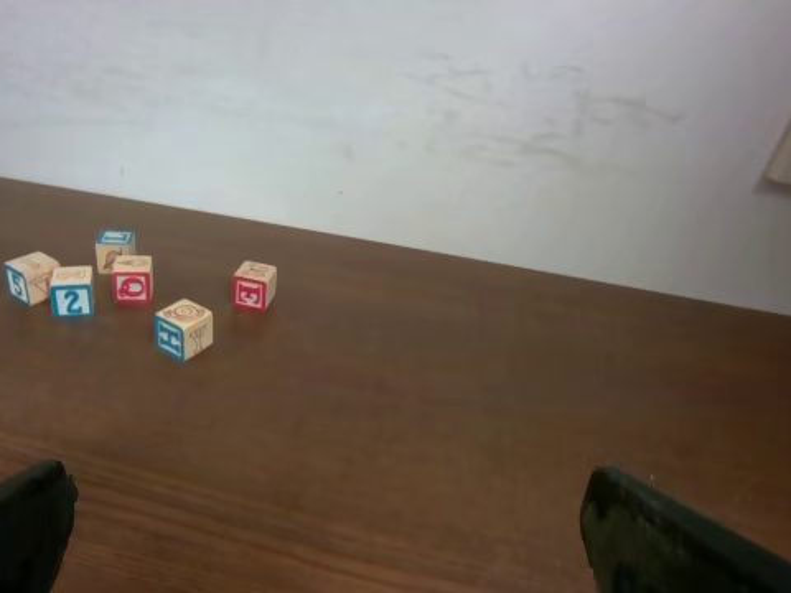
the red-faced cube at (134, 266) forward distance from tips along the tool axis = 34.6 cm
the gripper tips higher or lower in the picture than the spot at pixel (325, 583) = Higher
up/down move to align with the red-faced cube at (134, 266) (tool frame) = Down by 9.4 cm
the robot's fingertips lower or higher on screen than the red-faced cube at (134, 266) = Lower
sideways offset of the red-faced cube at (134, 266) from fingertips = Left by 16.3 cm
